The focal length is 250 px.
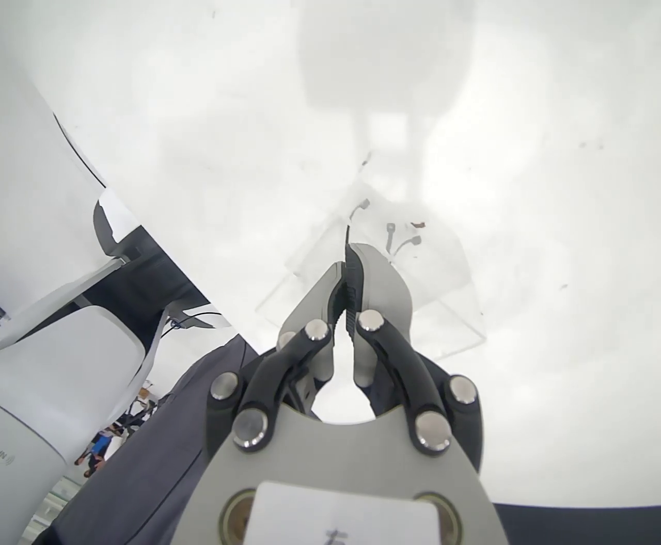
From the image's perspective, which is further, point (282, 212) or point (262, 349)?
point (262, 349)

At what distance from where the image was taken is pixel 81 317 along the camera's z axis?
370mm

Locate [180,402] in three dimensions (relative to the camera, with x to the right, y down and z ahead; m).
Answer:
(-0.410, 0.365, 0.606)

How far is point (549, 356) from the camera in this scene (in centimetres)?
16.4

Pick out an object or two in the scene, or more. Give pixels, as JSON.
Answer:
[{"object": "thin dark zip tie", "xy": [348, 235]}, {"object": "clear plate", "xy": [443, 290]}]

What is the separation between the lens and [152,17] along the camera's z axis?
0.108m

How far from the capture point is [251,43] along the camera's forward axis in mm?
107

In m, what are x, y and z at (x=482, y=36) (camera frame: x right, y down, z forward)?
(0.052, -0.083, 0.088)

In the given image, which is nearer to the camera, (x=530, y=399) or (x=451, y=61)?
(x=451, y=61)

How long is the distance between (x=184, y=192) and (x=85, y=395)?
398 mm

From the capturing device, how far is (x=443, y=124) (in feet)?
0.353

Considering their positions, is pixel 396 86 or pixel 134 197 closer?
pixel 396 86

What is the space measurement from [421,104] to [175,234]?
194 mm

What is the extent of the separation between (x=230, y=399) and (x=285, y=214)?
111mm

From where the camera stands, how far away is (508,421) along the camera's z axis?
0.219 meters

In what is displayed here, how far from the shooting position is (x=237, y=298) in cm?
22.2

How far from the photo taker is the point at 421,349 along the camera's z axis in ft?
0.634

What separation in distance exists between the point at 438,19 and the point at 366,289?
105mm
